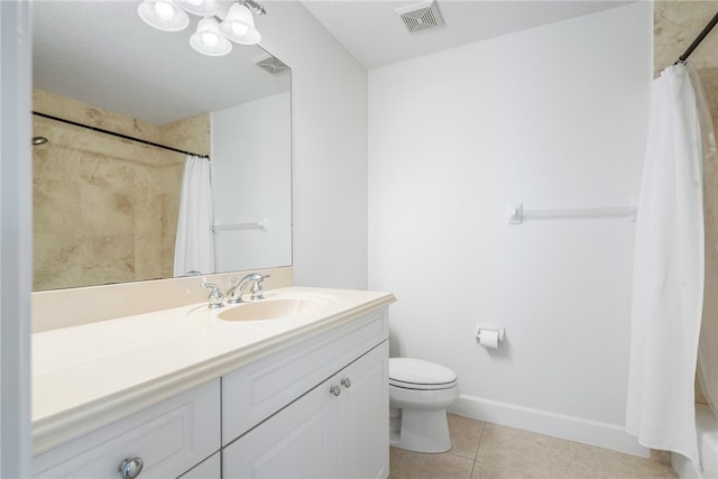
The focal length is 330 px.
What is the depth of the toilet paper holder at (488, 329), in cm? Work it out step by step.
Edge pixels: (475, 331), (505, 333)
Real size ≈ 18.2 cm
Size in pixels = √((505 − 475)² + (333 − 331)²) = 30 px
Depth = focal length × real size / size in pixels = 330 × 18.2 / 30 = 200.2 cm
